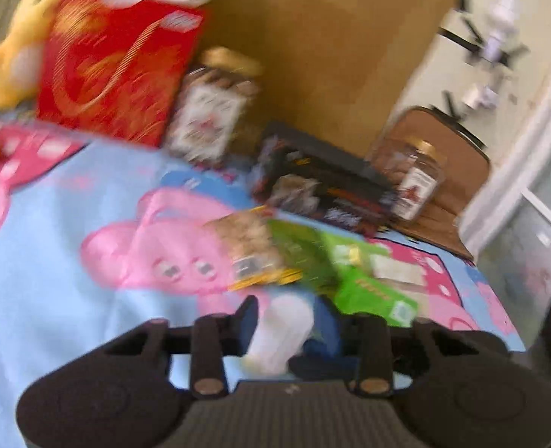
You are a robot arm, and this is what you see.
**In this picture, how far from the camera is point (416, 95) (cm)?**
47.0 cm

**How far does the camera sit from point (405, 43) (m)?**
0.400 m

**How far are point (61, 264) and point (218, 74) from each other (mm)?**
270 mm

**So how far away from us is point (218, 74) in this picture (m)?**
0.304 m

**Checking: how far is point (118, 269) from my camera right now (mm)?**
175 mm

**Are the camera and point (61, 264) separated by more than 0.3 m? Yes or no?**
no

